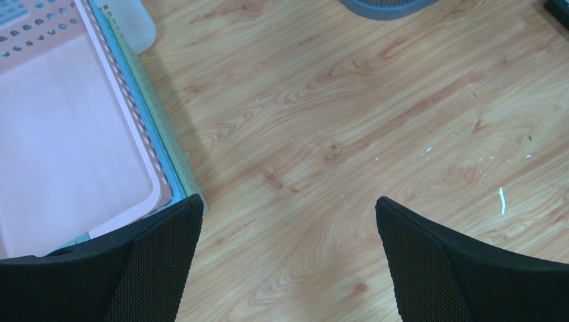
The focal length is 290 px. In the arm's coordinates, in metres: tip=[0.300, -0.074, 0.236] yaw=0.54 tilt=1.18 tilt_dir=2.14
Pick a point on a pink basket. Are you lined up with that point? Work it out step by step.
Pink basket: pixel (84, 182)
Spot straight below the gripper: (304, 232)
Offset right in the picture: about -0.242 m
Offset up in the picture: about 0.045 m
Picture right, in the arm's axes = (cos(yaw), sin(yaw)) = (cos(0.54), sin(0.54)) = (0.858, 0.514)
Picture up, in the arm's axes = (-sin(yaw), cos(yaw)) = (-0.514, 0.858)
Move = offset right * picture right + offset up * picture up = -0.242 * (0.858, 0.514) + 0.045 * (-0.514, 0.858) = (-0.231, -0.086) m
Goal = tip + move = (0.300, -0.074) + (-0.231, -0.086) = (0.069, -0.160) m
Length of the move = sqrt((-0.231)^2 + (-0.086)^2) = 0.246 m
Lined up (within 0.02 m)? 0.246 >= 0.02, so no
